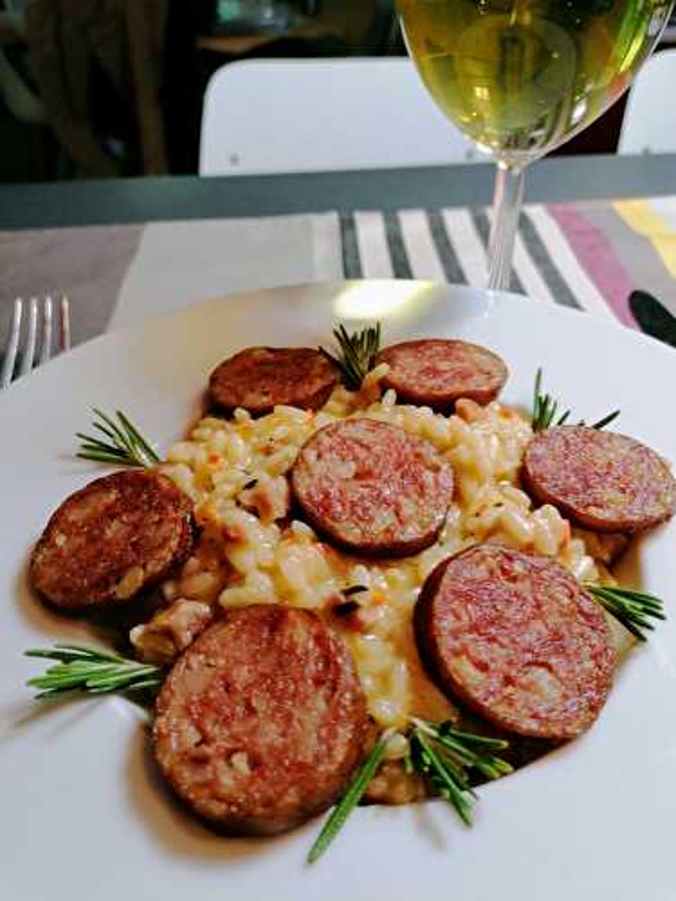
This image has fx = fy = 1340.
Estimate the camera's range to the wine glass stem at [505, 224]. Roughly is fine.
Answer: Roughly 54 centimetres from the viewpoint.
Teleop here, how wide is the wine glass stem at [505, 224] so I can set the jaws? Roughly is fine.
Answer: Looks like 1 centimetre.
